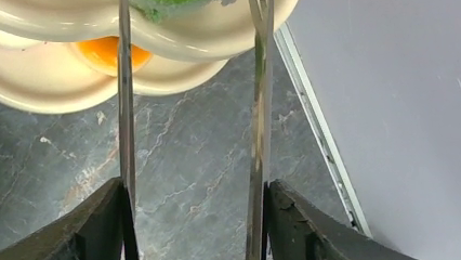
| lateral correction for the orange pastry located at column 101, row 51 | Left |
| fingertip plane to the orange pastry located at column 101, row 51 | 17 cm |
